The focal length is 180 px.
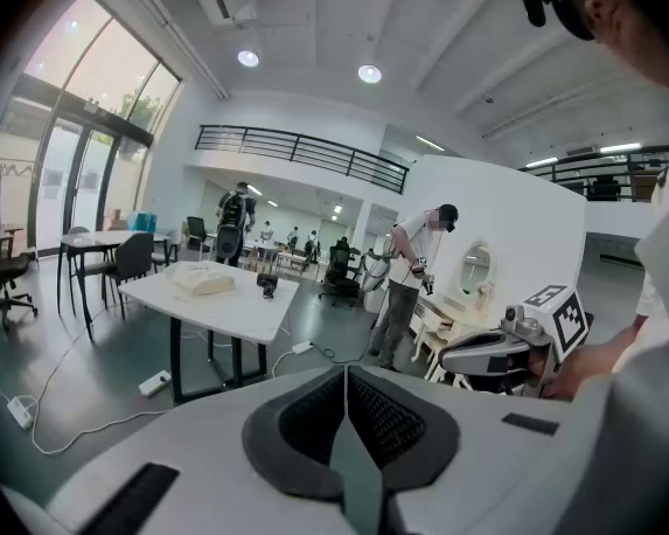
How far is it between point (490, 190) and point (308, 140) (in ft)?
14.690

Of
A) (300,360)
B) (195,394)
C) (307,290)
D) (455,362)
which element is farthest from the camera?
(307,290)

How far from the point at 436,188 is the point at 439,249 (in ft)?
4.554

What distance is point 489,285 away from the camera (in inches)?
54.34

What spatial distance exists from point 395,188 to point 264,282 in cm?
487.7

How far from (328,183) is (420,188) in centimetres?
229.7

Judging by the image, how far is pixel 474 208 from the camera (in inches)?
75.38

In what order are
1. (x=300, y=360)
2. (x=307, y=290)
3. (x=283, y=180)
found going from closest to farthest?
(x=300, y=360) < (x=307, y=290) < (x=283, y=180)

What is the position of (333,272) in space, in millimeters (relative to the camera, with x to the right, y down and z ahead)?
(-24, 101, 3393)

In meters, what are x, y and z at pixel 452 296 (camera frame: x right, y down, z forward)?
(1.435, 0.336, 1.869)

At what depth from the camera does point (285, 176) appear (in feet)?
14.270

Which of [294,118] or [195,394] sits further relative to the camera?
[294,118]

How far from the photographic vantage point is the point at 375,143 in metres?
4.433

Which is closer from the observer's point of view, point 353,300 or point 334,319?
point 334,319

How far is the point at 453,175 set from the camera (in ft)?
8.165

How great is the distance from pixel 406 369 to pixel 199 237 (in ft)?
13.027

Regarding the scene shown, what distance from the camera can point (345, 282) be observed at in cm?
338.9

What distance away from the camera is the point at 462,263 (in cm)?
190.6

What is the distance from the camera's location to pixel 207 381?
934mm

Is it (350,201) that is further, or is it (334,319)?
(350,201)

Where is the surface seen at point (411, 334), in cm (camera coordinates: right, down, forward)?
(126.0, 109.7, 260.5)

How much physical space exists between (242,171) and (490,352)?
5.636 meters

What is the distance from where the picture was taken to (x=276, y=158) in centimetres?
429.1
